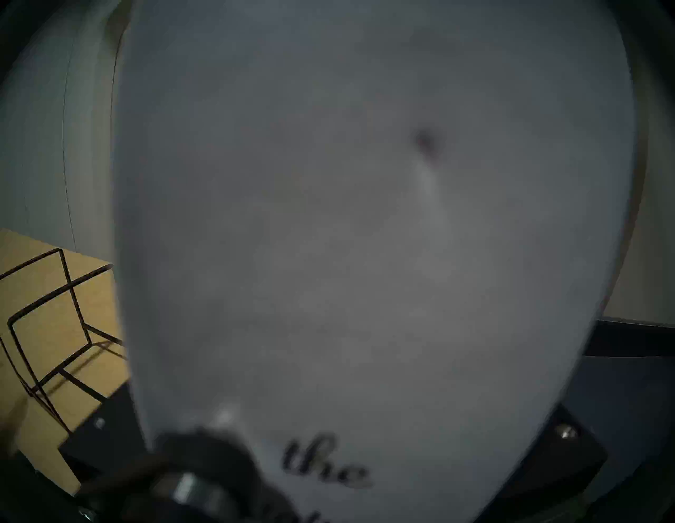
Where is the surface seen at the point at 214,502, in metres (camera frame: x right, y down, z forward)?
(-0.029, 0.059, 0.049)

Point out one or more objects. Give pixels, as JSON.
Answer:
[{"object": "white cover", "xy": [364, 237]}]

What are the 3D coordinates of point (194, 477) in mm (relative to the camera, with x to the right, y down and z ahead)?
(-33, 51, 50)

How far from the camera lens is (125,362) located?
28.4cm

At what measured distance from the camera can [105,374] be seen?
253 millimetres

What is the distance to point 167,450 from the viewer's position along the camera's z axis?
0.052 metres

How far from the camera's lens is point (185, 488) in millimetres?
49

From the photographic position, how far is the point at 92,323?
12.91 inches

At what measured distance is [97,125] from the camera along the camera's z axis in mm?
1487

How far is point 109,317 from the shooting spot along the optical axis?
34.7cm

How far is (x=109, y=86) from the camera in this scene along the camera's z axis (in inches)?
57.86
